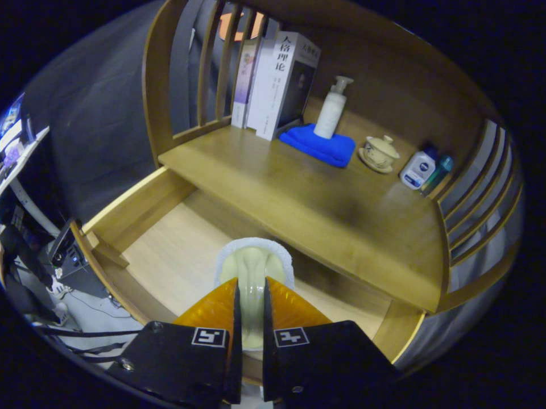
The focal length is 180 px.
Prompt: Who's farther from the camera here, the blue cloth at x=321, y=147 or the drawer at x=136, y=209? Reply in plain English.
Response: Comparing how far the blue cloth at x=321, y=147 and the drawer at x=136, y=209 are from the camera, the farther is the blue cloth.

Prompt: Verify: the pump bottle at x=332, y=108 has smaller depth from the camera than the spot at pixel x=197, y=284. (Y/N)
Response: N

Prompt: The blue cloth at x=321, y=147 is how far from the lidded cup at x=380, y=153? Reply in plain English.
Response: Measured point to point, the lidded cup at x=380, y=153 and the blue cloth at x=321, y=147 are 133 mm apart.

